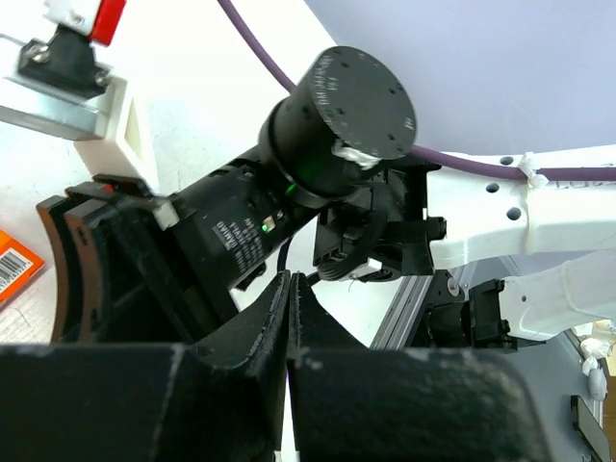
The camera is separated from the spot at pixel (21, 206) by 29 centimetres.
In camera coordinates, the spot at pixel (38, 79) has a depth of 13 centimetres.
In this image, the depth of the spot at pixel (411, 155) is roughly 22 centimetres.
